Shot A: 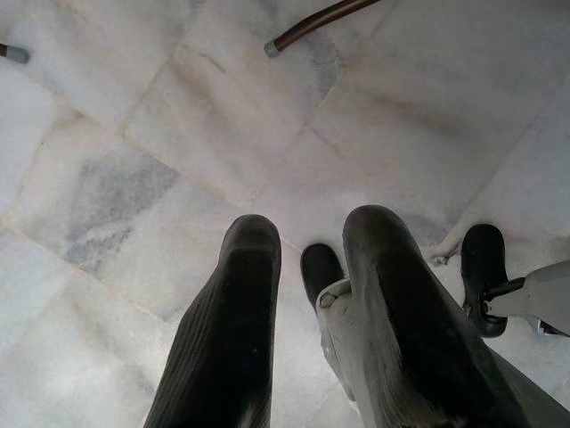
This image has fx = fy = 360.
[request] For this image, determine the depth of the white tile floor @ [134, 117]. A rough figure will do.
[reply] 67 centimetres
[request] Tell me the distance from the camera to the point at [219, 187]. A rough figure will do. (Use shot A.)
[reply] 66 centimetres
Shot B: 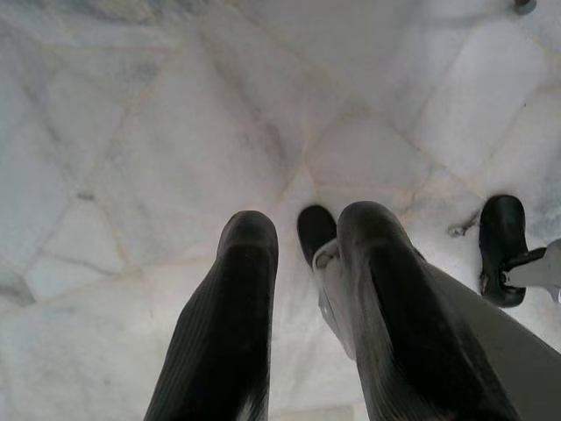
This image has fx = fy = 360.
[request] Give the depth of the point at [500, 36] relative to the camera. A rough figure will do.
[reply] 62 centimetres
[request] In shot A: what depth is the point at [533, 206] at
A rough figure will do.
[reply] 65 centimetres
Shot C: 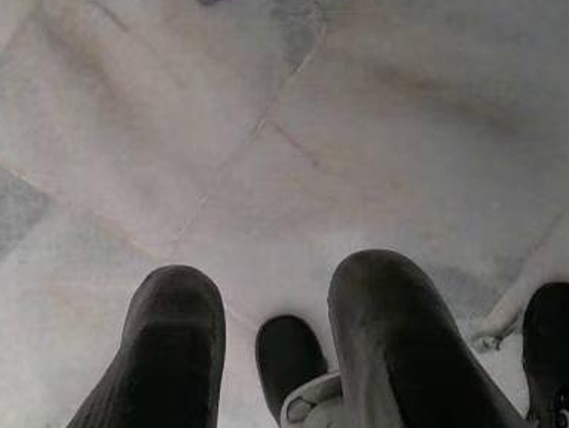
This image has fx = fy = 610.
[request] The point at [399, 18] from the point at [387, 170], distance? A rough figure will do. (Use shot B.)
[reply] 27 centimetres
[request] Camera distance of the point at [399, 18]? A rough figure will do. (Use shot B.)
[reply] 62 centimetres
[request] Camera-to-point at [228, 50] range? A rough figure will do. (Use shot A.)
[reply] 67 centimetres
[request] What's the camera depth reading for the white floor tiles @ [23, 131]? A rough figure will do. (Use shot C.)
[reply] 65 centimetres
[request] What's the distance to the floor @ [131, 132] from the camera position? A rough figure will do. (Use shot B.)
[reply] 65 centimetres
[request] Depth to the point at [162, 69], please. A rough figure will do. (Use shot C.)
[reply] 68 centimetres
